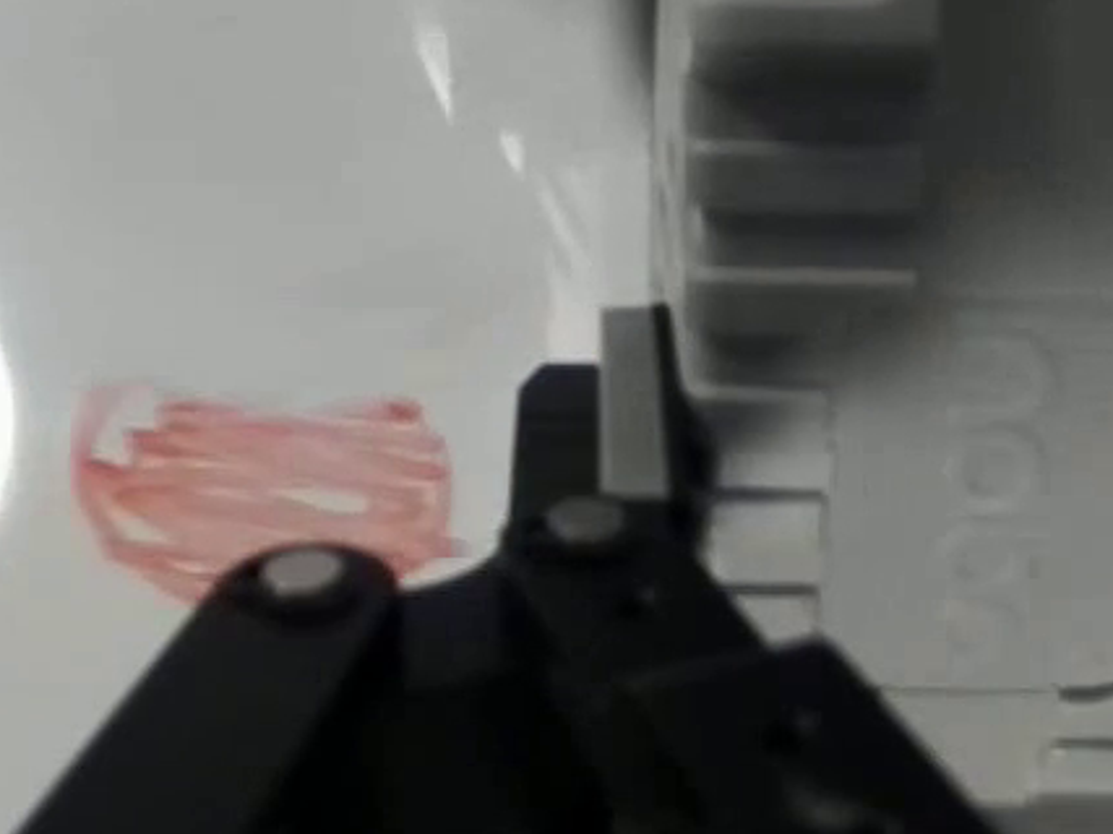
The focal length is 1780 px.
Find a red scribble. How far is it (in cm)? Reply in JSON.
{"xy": [230, 480], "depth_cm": 20.2}
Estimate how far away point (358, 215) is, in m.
0.189
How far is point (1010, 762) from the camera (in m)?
0.160
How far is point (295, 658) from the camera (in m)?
0.111
